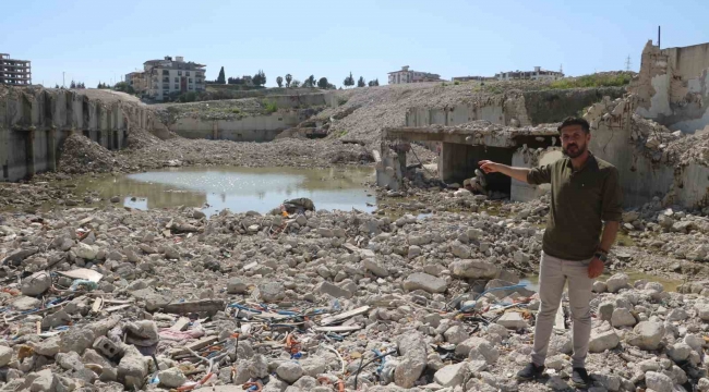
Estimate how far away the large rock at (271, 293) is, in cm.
689.8
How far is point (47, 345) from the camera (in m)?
4.76
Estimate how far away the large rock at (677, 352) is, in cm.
446.1
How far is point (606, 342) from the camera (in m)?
4.64
